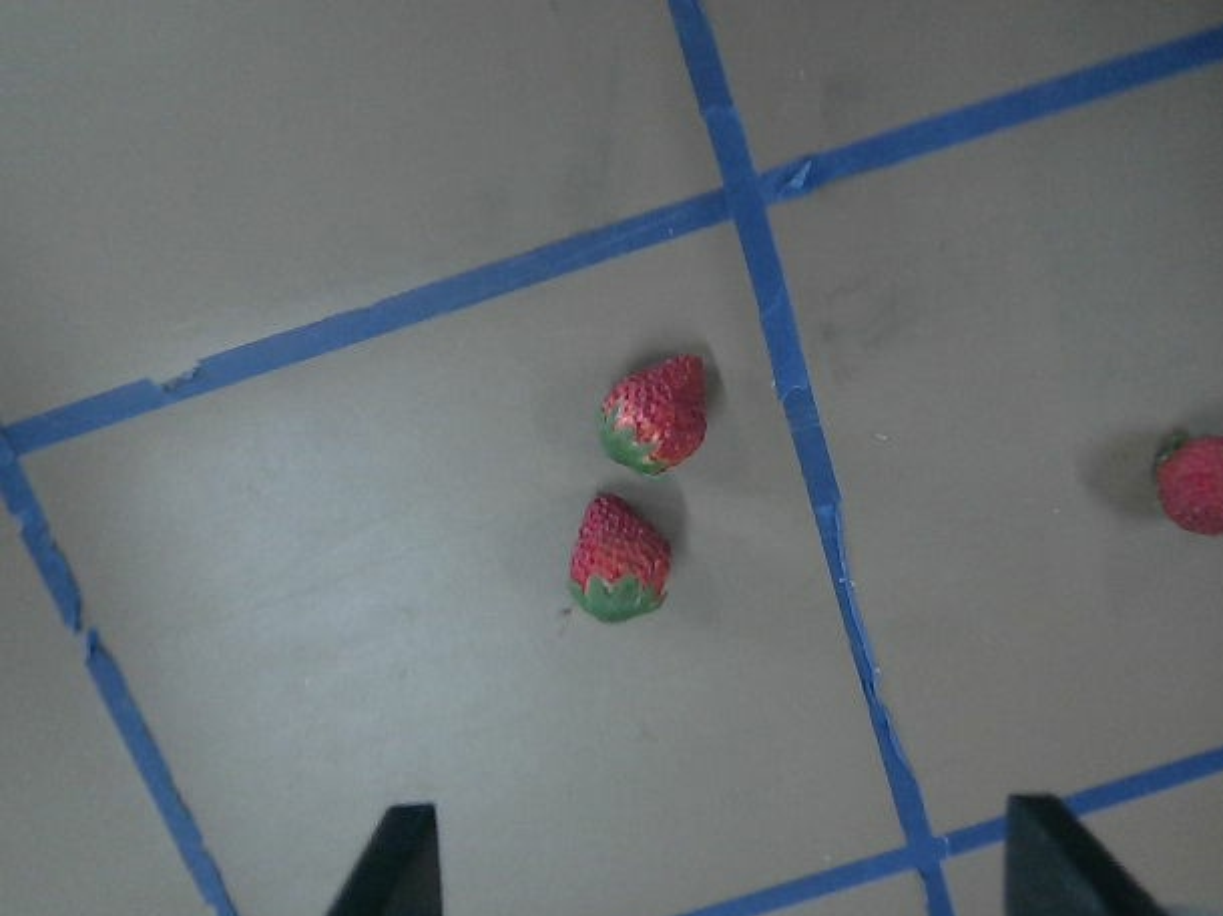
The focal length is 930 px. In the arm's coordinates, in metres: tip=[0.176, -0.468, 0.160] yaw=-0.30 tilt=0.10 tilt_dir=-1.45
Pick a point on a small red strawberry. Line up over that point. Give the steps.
Small red strawberry: at (623, 553)
Where the gripper would land: (671, 589)
Offset right in the picture ≈ -0.014 m
Offset up in the picture ≈ 0.015 m
Picture right, in the arm's axes = (cos(yaw), sin(yaw)) = (cos(-0.30), sin(-0.30)) = (0.955, -0.296)
Picture up, in the arm's axes = (-sin(yaw), cos(yaw)) = (0.296, 0.955)
Move = offset right * picture right + offset up * picture up = -0.014 * (0.955, -0.296) + 0.015 * (0.296, 0.955) = (-0.009, 0.018) m
New position = tip + move = (0.176, -0.468) + (-0.009, 0.018) = (0.167, -0.450) m
Length of the move = sqrt((-0.009)^2 + 0.018^2) = 0.02012 m
Already lined up (within 0.02 m)? 0.02012 >= 0.02, so no
